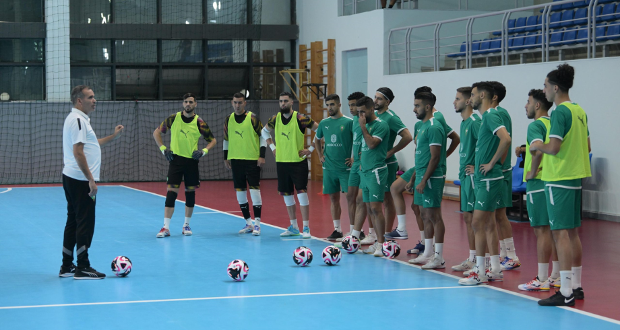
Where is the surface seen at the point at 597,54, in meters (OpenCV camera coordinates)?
(5.65, -2.18, 13.21)

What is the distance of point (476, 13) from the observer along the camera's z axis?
17.0m

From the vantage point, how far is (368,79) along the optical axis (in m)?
17.2

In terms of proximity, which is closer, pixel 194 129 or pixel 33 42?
pixel 194 129

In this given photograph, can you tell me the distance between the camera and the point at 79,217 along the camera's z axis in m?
6.72

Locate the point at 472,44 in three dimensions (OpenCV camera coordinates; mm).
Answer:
(3786, -2814, 15625)

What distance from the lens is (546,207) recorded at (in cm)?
624

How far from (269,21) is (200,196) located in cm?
776

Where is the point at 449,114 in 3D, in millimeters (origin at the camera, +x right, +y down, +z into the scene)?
(3032, -1108, 14633)

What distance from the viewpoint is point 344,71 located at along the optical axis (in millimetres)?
18484

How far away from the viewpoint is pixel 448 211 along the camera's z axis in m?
12.8

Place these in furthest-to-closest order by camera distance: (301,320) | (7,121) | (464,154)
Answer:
(7,121) → (464,154) → (301,320)

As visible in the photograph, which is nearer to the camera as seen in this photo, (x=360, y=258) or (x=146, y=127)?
(x=360, y=258)

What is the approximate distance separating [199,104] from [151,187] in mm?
3567

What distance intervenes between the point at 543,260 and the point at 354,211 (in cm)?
323

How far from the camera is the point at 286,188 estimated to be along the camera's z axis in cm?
987

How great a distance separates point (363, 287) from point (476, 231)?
4.00 ft

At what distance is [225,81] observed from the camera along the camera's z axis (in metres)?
21.3

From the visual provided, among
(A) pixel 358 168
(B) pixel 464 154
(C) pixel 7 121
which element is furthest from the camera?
(C) pixel 7 121

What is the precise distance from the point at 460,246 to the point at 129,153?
13430 mm

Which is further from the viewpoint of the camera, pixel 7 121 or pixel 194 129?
pixel 7 121

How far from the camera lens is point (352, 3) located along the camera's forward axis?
60.0 feet

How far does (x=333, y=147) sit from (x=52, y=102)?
12.7 meters
